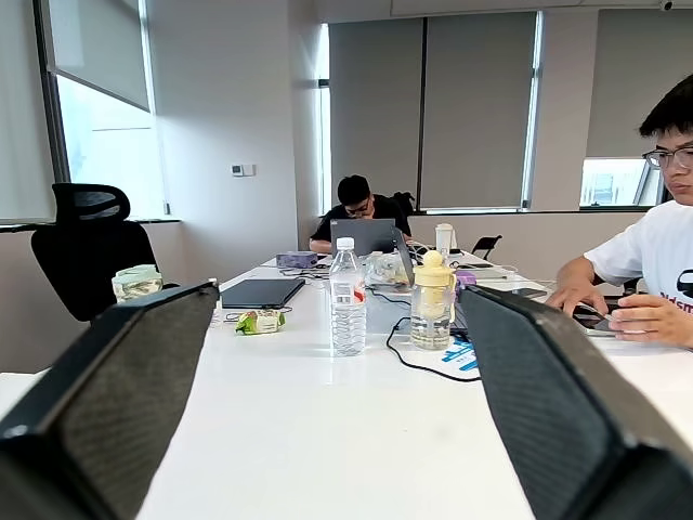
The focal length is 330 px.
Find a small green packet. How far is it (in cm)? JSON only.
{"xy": [256, 322], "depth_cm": 75.3}
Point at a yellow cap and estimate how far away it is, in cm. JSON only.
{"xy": [431, 275], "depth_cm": 63.8}
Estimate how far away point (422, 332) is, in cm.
65.6
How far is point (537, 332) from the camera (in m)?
0.063
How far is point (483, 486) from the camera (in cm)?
33.4
